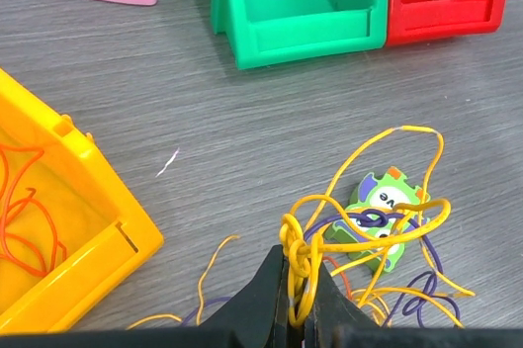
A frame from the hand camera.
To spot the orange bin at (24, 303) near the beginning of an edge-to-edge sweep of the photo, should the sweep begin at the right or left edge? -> Left
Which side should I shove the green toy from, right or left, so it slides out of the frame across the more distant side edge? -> Right
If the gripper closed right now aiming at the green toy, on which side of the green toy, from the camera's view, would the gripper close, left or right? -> Left
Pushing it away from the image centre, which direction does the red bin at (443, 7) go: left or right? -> Right
